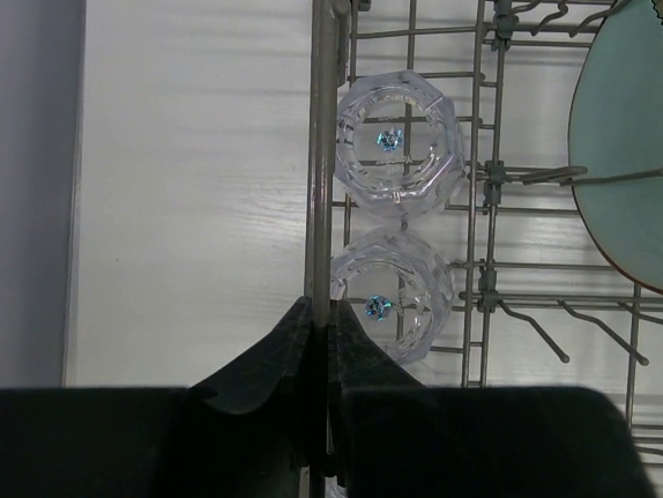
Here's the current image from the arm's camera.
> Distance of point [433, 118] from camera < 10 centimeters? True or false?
False
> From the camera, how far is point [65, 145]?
Roughly 37.1 centimeters
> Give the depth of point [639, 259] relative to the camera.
Roughly 25.1 centimeters
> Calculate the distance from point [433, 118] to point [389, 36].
Roughly 14.9 centimeters
